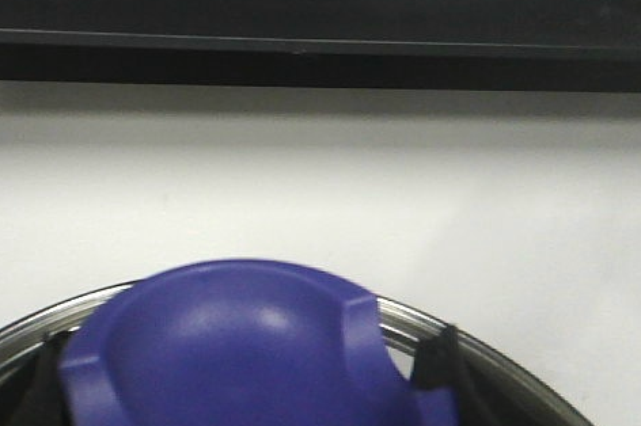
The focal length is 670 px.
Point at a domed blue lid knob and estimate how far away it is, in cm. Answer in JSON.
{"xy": [245, 411], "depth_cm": 11.1}
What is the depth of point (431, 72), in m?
0.323
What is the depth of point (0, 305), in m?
0.388
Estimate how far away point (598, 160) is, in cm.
42.2
